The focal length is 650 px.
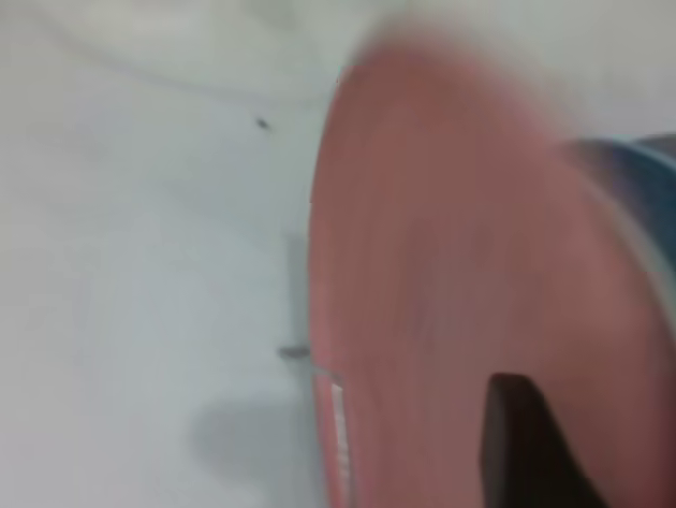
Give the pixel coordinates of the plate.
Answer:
(456,266)

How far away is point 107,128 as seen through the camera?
1.070ft

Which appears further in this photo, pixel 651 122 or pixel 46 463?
pixel 651 122

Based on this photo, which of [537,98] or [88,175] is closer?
[88,175]

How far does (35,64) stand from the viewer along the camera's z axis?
324 mm

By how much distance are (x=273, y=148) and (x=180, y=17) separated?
8.4 centimetres

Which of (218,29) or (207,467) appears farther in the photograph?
(218,29)

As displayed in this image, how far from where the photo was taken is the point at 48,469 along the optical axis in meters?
0.289

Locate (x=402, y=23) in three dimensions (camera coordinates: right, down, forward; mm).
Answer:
(37, -131, 373)

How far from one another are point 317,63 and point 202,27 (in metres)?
0.063

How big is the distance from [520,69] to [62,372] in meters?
0.296

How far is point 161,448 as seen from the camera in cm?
30.1

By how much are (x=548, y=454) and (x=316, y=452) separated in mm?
233

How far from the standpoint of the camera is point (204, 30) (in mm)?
348

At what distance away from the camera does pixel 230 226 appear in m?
0.330

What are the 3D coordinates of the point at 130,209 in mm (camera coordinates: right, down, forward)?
(-102, -22, 320)

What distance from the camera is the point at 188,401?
308 millimetres

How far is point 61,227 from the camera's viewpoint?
31.2 cm
